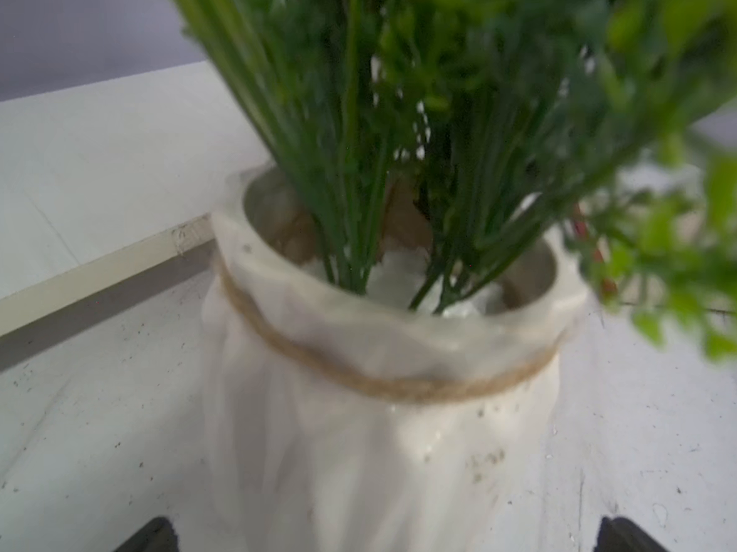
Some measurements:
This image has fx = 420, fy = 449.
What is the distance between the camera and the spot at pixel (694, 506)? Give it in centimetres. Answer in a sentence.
The depth is 18.8 cm.

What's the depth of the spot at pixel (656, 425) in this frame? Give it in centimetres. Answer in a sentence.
The camera is 21.9 cm from the spot at pixel (656, 425).

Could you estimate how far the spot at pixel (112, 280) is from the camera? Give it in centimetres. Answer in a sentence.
That's 21.0 cm.

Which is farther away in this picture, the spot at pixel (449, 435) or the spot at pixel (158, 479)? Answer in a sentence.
The more distant is the spot at pixel (158, 479).

